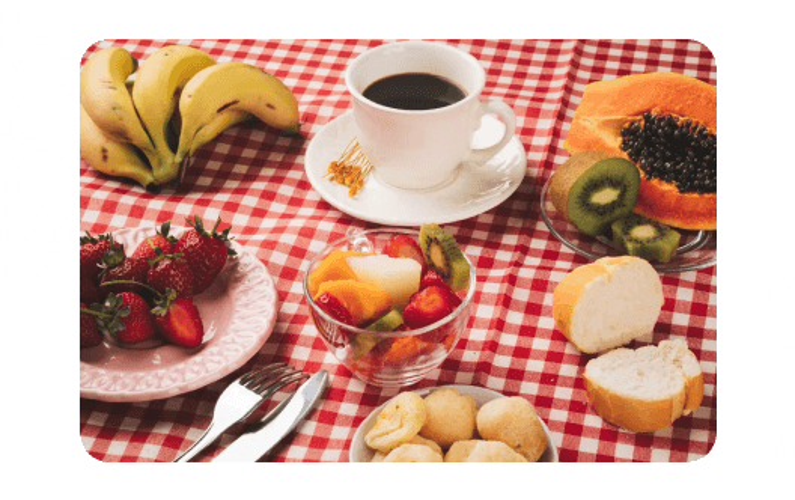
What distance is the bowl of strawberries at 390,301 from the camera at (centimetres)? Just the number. 79.0
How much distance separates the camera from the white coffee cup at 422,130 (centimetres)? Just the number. 89.6
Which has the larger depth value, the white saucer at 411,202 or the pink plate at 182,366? white saucer
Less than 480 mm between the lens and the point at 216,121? No
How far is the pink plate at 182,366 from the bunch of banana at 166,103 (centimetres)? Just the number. 24.6
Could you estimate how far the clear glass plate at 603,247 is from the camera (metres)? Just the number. 0.903
